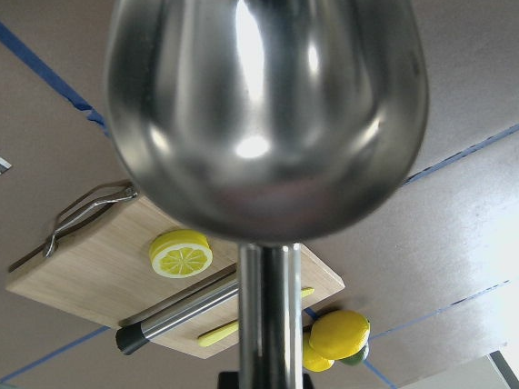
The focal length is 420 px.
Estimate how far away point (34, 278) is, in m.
0.41
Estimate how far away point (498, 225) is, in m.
0.56
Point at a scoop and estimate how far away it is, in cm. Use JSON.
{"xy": [267, 91], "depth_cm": 8.8}
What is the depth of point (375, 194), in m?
0.11
